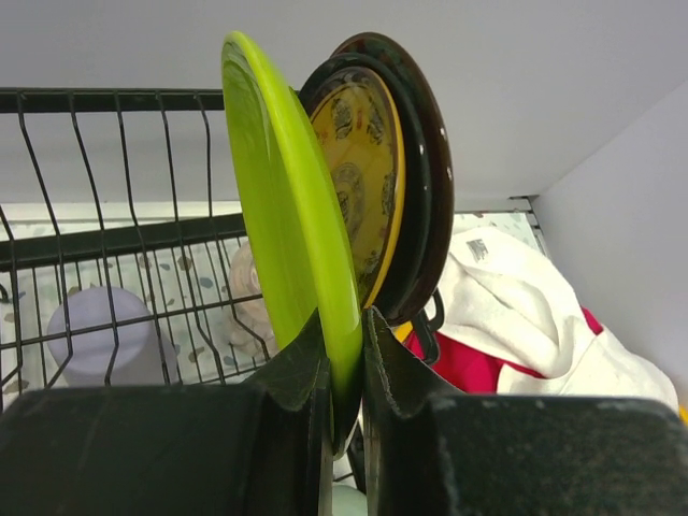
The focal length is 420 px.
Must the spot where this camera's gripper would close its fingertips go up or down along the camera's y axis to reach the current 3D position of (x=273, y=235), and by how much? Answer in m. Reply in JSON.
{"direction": "up", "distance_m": 0.033}

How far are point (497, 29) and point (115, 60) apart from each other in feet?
1.08

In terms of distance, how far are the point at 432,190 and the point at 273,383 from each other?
0.408ft

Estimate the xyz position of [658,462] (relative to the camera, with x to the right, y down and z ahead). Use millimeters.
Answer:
(22, 14, 30)

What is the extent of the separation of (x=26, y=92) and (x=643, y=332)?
0.71 metres

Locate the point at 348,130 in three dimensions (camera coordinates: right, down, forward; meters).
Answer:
(-0.002, -0.072, 0.228)

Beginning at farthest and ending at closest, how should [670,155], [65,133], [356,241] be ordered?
[670,155] → [65,133] → [356,241]

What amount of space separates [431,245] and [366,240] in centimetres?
3.6

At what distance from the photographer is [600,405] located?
0.03 m

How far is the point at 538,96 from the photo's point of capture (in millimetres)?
486

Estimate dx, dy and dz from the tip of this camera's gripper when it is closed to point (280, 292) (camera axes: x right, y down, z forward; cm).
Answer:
(-3.6, -0.3, 6.9)

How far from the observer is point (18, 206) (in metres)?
0.44

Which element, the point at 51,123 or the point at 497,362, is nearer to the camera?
the point at 51,123

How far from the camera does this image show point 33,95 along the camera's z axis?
0.22m

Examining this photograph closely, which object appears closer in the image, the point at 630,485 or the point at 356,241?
the point at 630,485

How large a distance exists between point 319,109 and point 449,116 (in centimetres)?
27.9

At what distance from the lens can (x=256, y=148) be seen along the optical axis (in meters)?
0.20

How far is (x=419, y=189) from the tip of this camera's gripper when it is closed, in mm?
67

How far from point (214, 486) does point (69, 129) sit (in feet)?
1.51

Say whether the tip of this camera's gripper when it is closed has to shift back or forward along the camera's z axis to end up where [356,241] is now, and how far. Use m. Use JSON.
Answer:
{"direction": "forward", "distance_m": 0.071}

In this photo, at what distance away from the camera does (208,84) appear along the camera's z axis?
0.37m

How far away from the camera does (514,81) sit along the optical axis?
0.45m

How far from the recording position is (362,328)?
0.383ft

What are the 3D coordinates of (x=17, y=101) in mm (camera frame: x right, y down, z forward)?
(-175, -85, 219)

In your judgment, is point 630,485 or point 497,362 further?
point 497,362

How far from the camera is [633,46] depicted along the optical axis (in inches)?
17.50

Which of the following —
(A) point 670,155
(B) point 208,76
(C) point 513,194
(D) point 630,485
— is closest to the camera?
(D) point 630,485
